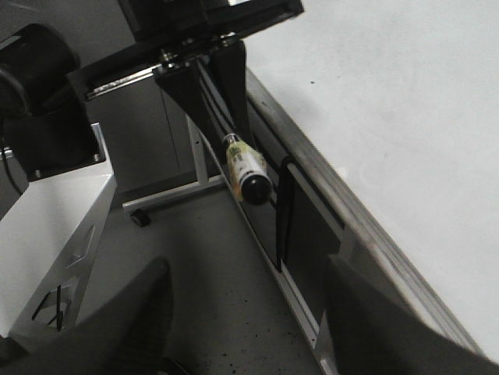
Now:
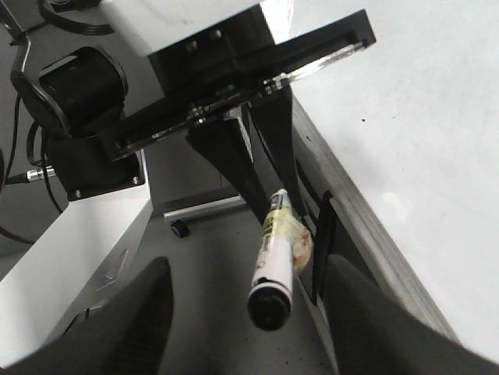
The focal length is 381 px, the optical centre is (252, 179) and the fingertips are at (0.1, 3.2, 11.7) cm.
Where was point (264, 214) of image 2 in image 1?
[225, 150]
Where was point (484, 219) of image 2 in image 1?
[419, 155]
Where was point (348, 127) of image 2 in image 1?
[299, 90]
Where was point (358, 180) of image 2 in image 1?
[312, 136]
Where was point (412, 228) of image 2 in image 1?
[361, 170]
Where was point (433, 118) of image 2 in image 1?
[371, 74]
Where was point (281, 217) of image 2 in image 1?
[241, 145]
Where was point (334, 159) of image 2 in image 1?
[289, 120]
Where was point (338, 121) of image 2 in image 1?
[290, 86]
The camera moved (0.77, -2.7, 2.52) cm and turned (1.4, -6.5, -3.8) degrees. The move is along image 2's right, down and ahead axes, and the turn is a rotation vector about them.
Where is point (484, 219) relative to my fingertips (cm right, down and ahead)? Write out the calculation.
Match in image 1: (419, 155)
Lens distortion: small
Corrected for the turn = (419, 155) rotated by (-1.4, 6.5, 3.8) degrees = (474, 176)
Shift in y = 176 - 219 = -43 px
Pixels from centre = 176 - 179 = -3 px
Depth = (focal length * move down - pixels from centre * move ahead) / shift = (381 * (-2.7) - (-3) * 2.52) / (-43) = (-1028.7 - (-7.56)) / (-43) = -1021.14 / (-43) = 23.7 cm
Right of the camera = (x - centre x) * depth / focal length = (484 - 252) * 23.7 / 381 = 14.4 cm
Down from the camera = (y - centre y) * depth / focal length = (219 - 179) * 23.7 / 381 = 2.5 cm
Offset = (right, down, depth) - fingertips = (14.4, 2.5, 23.7) - (0.1, 3.2, 11.7) = (14.3, -0.7, 12.0) cm
Would the fingertips close on that exact spot? no
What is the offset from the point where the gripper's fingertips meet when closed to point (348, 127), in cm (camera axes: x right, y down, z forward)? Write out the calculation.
Match in image 1: (299, 90)
Lens distortion: small
Corrected for the turn = (299, 90) rotated by (-1.4, 6.5, 3.8) degrees = (349, 103)
Shift in y = 103 - 127 = -24 px
Pixels from centre = 103 - 179 = -76 px
Depth = (focal length * move down - pixels from centre * move ahead) / shift = (381 * (-2.7) - (-76) * 2.52) / (-24) = (-1028.7 - (-191.52)) / (-24) = -837.18 / (-24) = 34.9 cm
Right of the camera = (x - centre x) * depth / focal length = (348 - 252) * 34.9 / 381 = 8.8 cm
Down from the camera = (y - centre y) * depth / focal length = (127 - 179) * 34.9 / 381 = -4.8 cm
Offset = (right, down, depth) - fingertips = (8.8, -4.8, 34.9) - (0.1, 3.2, 11.7) = (8.7, -8.0, 23.2) cm
Would the fingertips close on that exact spot? no
